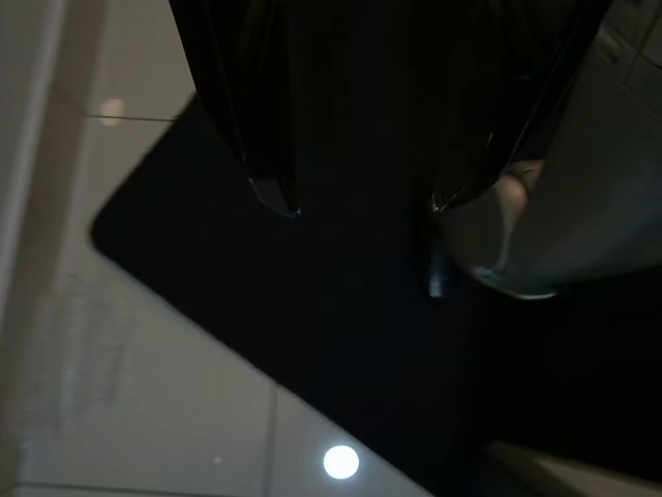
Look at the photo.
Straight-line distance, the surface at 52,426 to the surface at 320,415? 0.383 m
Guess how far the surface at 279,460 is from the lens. 0.588 m
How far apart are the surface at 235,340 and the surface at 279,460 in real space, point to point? 0.185 m
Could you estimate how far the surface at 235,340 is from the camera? 0.603 m
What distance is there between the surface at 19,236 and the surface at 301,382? 0.436 m
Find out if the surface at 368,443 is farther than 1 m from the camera no
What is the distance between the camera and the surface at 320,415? 0.594 m
